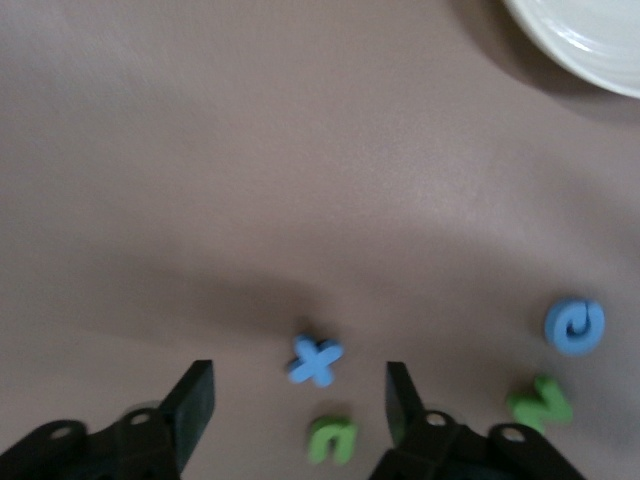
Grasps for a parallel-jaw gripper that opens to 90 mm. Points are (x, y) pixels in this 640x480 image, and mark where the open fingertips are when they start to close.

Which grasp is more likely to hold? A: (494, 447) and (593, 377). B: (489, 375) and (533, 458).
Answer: A

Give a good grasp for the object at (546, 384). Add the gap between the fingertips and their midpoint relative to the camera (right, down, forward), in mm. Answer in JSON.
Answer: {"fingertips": [[507, 432], [568, 372]], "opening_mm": 51, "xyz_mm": [130, 96, 232]}

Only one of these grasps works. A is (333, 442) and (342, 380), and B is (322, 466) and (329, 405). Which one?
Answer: B

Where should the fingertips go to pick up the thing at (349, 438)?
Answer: [[288, 433], [369, 438]]

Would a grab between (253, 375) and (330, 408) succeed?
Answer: No

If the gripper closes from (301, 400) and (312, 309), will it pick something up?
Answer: Yes

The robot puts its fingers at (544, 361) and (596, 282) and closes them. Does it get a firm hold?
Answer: Yes

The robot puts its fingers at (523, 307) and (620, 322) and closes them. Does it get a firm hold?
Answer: Yes

